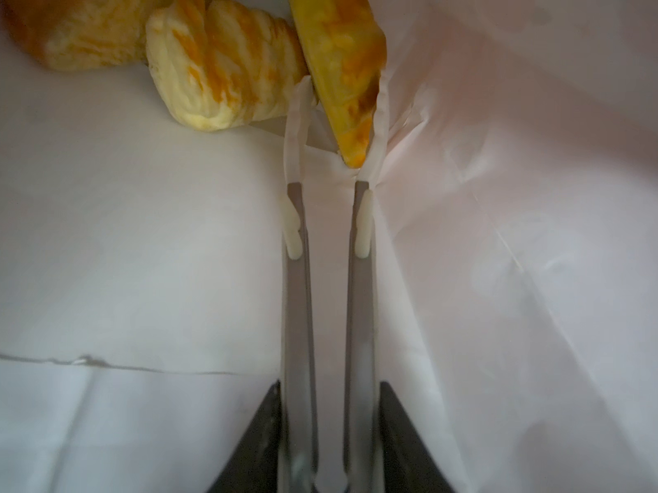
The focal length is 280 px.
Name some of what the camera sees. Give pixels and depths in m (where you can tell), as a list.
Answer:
- striped roll (224, 64): 0.141 m
- triangular fake bread (343, 64): 0.142 m
- paper bag (87, 256)

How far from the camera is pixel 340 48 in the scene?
139mm

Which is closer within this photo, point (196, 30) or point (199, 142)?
point (196, 30)

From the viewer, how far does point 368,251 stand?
10.2cm

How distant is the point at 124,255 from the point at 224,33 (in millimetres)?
115

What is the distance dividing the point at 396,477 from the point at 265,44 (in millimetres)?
185

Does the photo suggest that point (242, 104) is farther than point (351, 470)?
Yes

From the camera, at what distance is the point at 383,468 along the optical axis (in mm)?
81

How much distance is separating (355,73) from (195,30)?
0.081 m

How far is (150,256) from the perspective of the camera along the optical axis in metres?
0.137

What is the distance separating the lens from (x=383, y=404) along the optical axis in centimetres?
8.3

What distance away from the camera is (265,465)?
0.228 feet

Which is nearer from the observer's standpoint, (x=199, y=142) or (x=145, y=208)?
(x=145, y=208)

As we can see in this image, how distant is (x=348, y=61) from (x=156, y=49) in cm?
9.3

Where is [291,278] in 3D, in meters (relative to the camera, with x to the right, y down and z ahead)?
(-0.013, 0.010, 0.098)

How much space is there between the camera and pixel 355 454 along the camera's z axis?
79 millimetres

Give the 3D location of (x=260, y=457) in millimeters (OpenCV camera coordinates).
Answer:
(-16, 45, 65)

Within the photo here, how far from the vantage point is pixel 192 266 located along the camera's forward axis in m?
0.146
